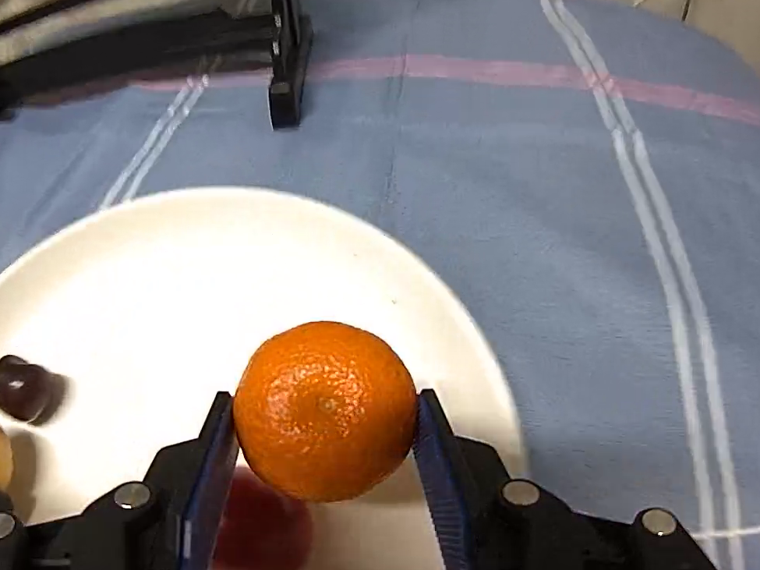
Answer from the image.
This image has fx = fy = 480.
To pick up the orange mandarin at x=326, y=409, how wide is it across?
A: 1.7 inches
B: 2.5 inches
A

distance camera the orange mandarin at x=326, y=409
A: 6.0 inches
B: 4.1 inches
B

